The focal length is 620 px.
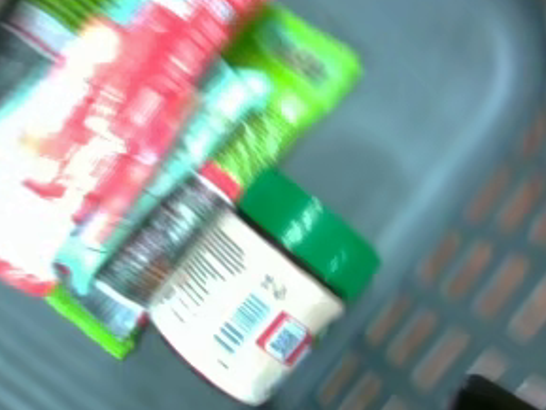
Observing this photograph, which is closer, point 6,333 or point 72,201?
point 72,201

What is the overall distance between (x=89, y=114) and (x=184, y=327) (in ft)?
0.32

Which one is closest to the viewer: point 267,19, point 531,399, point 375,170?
point 531,399

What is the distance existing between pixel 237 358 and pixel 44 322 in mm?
108

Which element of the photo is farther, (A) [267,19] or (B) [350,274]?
(A) [267,19]

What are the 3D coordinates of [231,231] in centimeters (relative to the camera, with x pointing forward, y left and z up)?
(25.9, 1.8, -1.1)

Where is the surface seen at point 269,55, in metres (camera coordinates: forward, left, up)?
(0.286, 0.003, 0.069)

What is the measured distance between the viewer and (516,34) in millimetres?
309

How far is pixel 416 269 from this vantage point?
295 mm

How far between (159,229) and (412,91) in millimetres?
139

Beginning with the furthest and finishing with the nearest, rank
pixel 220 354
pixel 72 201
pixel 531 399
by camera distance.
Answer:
pixel 220 354 → pixel 72 201 → pixel 531 399

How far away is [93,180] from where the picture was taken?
22.4 cm

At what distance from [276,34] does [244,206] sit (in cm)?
8.4

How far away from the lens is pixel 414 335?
0.27 meters

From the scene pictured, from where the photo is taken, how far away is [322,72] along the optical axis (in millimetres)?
298

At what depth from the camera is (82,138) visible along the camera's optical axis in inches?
8.73

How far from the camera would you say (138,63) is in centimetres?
22.2

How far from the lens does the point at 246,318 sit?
0.25 metres

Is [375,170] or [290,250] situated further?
[375,170]

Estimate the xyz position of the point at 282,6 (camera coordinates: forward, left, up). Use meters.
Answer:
(0.296, -0.004, 0.095)

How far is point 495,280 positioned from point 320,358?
0.09 metres

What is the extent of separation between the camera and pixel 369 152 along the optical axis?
0.31 meters

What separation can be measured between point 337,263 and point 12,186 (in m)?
0.13
